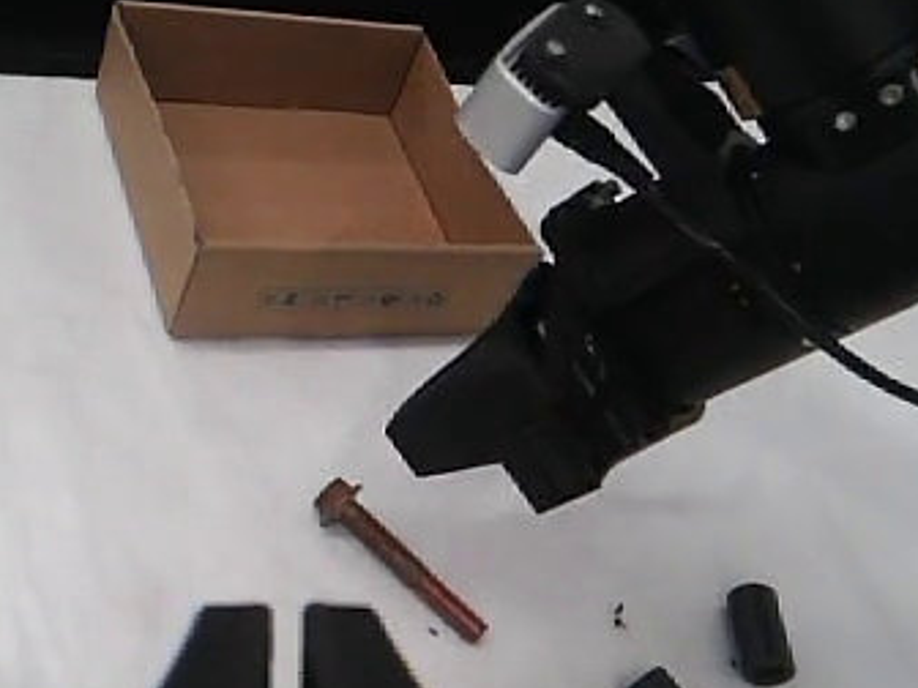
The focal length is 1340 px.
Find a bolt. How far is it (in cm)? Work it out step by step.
Pixel: (340, 509)
Edges: (324, 489), (475, 639)
Span in the image = √((475 − 324)² + (639 − 489)²) = 213 px
True span ≈ 7.2 cm
Distance = focal length × true span ÷ span in the image = 1340 × 7.2 ÷ 213 = 45.3 cm
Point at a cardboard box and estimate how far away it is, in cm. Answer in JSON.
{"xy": [310, 192], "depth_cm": 58.9}
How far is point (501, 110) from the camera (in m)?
0.32
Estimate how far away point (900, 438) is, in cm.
59.5
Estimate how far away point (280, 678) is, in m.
0.43
